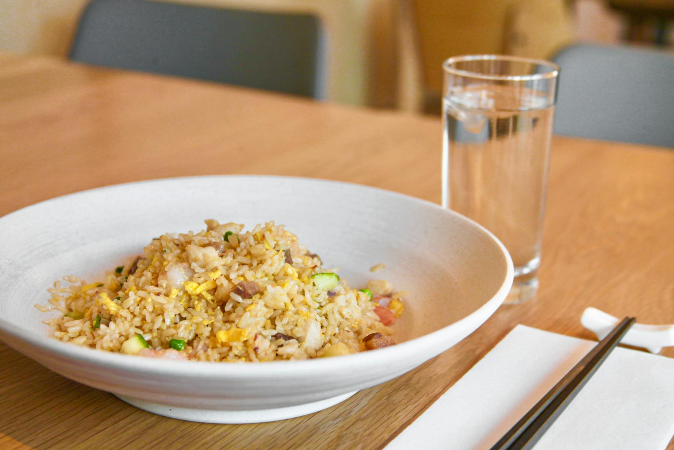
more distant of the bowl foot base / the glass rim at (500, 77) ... glass rim
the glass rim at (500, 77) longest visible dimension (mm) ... 65
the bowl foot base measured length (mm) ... 101
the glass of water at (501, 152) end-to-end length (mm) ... 139
